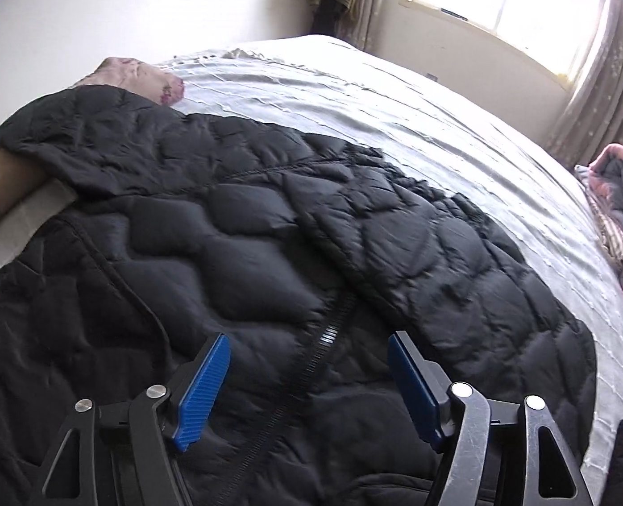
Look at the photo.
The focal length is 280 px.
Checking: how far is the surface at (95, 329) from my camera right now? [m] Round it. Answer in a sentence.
The depth of the surface at (95, 329) is 0.14 meters.
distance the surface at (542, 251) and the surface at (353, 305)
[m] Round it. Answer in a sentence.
The 3D distance between the surface at (542, 251) and the surface at (353, 305) comes to 0.39 meters.
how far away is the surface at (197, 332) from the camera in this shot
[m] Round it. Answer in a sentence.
From where the picture was taken, the surface at (197, 332) is about 0.15 meters away.
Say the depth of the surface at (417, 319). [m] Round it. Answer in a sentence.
The surface at (417, 319) is at a depth of 0.18 meters.
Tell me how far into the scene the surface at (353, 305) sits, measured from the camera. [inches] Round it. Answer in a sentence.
From the lens, the surface at (353, 305) is about 7 inches away.
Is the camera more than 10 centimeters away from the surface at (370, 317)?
yes
